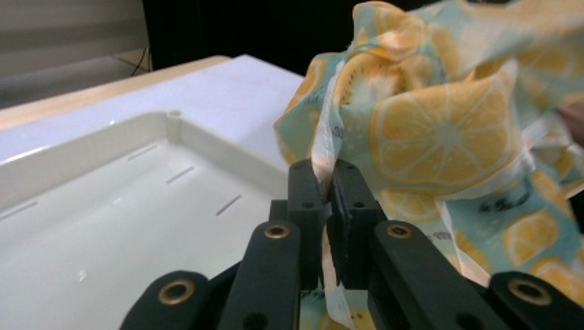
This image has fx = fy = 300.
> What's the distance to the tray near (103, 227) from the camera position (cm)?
23.7 cm
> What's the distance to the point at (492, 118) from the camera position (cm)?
11.6 cm
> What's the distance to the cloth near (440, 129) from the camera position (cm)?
11.7 cm
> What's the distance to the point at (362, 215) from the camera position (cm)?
7.9 cm
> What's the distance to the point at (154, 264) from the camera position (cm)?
22.1 cm
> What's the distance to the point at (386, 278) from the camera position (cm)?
6.5 cm
